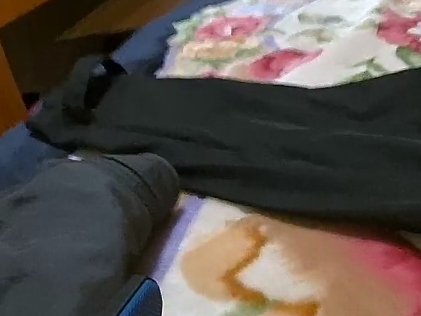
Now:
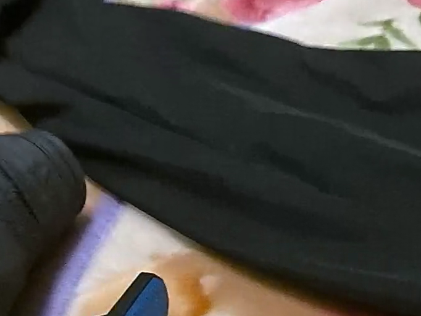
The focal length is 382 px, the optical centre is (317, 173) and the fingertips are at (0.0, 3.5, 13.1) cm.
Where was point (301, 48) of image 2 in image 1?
[307, 90]
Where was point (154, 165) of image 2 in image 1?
[219, 169]
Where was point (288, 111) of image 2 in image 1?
[303, 128]
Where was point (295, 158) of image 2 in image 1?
[309, 153]
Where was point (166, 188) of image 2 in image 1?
[229, 182]
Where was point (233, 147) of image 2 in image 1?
[269, 152]
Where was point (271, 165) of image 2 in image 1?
[295, 158]
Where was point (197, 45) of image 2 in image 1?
[234, 98]
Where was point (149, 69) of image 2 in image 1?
[205, 117]
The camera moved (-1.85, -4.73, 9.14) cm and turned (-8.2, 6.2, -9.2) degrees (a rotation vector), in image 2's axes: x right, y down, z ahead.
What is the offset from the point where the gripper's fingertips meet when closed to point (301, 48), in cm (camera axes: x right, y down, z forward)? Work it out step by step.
Match in image 1: (307, 90)
Lens distortion: too large to triangulate
Depth ≈ 22.5 cm
Right of the camera ≈ -1.0 cm
Down from the camera ≈ -7.7 cm
Offset = (right, down, depth) - fingertips = (-1.0, -7.7, 22.5) - (0.0, 3.5, 13.1) = (-1.0, -11.2, 9.4) cm
Between the fingers? no
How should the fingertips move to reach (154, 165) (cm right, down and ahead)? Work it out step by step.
Match in image 1: (219, 169)
Lens distortion: large, but it mostly cancels out here
With the camera's turn undone = (219, 169) rotated by (8.2, -6.2, 9.2) degrees = (178, 93)
Shift in y = 93 - 165 = -72 px
Pixels from centre = 93 - 173 = -80 px
Depth = (focal length * move down - pixels from centre * move ahead) / shift = (382 * (-4.73) - (-80) * 9.14) / (-72) = (-1806.86 - (-731.2)) / (-72) = -1075.66 / (-72) = 14.9 cm
Right of the camera ≈ -6.9 cm
Down from the camera ≈ -0.4 cm
Offset = (right, down, depth) - fingertips = (-6.9, -0.4, 14.9) - (0.0, 3.5, 13.1) = (-6.9, -3.9, 1.8) cm
Between the fingers? no
